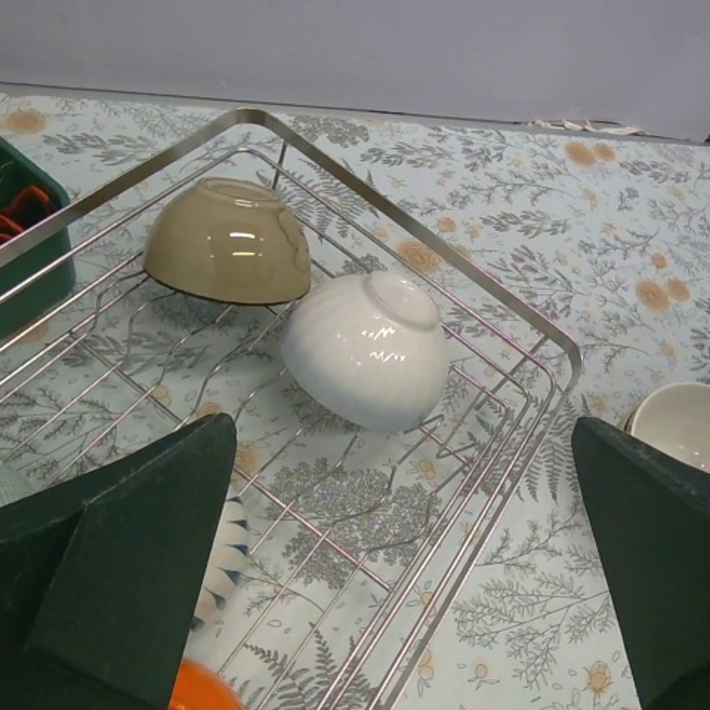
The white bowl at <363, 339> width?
11 cm
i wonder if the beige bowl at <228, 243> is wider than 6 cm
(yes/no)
Yes
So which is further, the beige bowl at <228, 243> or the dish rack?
The dish rack
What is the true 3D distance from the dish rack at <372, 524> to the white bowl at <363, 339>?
14 cm
